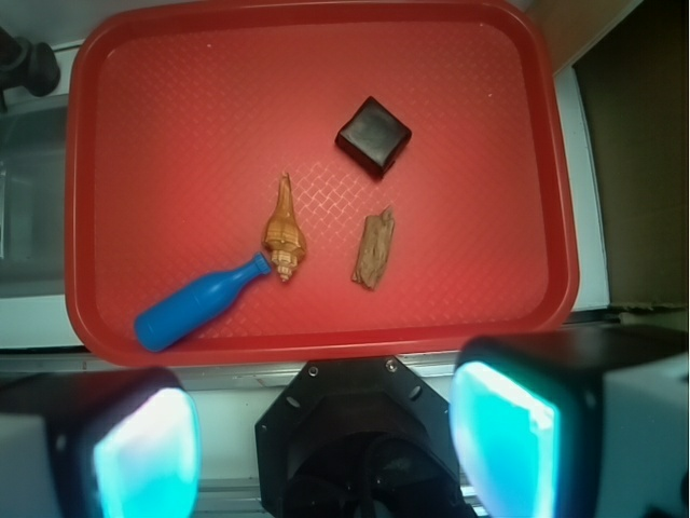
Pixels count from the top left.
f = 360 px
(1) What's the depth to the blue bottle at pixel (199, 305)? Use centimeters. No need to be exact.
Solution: 25
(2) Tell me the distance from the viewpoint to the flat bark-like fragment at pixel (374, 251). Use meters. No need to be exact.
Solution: 0.27
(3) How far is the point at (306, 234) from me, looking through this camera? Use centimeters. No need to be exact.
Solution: 29
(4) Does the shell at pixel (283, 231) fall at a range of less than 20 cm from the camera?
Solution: no
